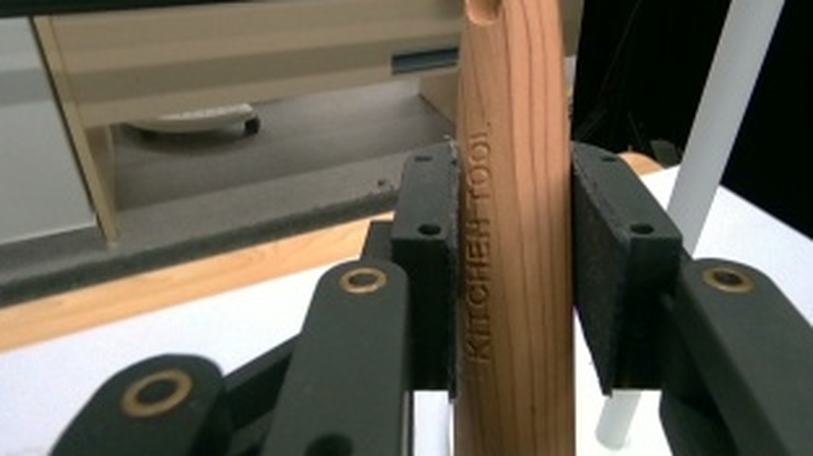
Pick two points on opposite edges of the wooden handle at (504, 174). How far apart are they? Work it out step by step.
True span ~ 1.8 cm
Endpoints: (462, 174), (569, 174)
Span in the image = 569 - 462 = 107 px
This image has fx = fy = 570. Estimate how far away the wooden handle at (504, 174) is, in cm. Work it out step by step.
Depth = focal length * true span / span in the image = 570 * 1.8 / 107 = 9.6 cm
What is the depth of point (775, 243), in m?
0.569
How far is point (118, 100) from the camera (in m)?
1.297
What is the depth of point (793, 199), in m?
1.313
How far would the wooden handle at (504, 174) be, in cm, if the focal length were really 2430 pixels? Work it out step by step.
Depth = focal length * true span / span in the image = 2430 * 1.8 / 107 = 40.9 cm
